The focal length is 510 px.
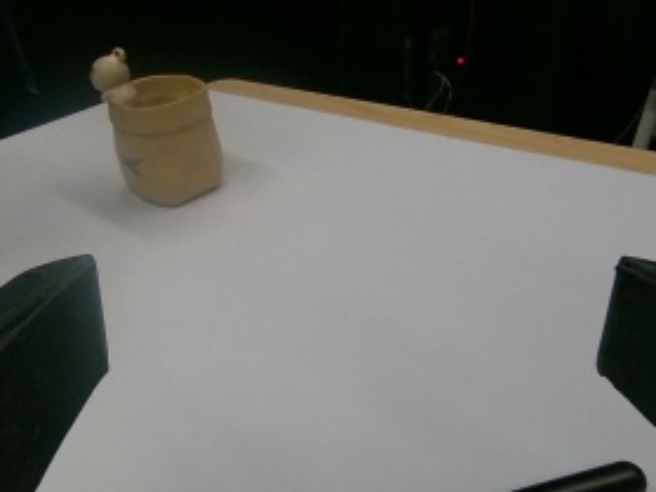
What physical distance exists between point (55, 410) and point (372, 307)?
0.679 ft

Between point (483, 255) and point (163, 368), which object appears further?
point (483, 255)

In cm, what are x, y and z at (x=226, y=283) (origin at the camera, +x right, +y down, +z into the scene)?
(-5.8, 2.2, 29.0)

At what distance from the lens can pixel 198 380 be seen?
0.756 feet

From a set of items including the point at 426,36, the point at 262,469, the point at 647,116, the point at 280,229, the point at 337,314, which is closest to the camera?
the point at 262,469

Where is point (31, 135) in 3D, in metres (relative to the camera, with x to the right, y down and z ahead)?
(-0.313, -0.117, 0.523)

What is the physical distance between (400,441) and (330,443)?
0.028 meters

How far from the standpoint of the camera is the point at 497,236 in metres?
0.316

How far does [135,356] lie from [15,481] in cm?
19.4

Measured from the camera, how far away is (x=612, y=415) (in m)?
0.206

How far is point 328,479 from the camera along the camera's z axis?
0.187m

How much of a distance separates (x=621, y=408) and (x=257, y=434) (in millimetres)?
147

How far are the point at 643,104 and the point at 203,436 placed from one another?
1657mm

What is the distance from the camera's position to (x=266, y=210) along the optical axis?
1.176ft

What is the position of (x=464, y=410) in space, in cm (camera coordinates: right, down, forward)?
(5.6, 6.8, 21.1)

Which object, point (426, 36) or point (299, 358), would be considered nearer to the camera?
point (299, 358)

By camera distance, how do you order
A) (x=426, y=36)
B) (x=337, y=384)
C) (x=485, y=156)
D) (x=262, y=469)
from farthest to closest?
(x=426, y=36) → (x=485, y=156) → (x=337, y=384) → (x=262, y=469)

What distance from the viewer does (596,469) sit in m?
0.174

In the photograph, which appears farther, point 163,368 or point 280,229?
point 280,229

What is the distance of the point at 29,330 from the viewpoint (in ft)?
0.211

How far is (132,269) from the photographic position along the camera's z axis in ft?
1.009

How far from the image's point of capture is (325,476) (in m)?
0.188

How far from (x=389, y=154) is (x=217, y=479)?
0.304 m
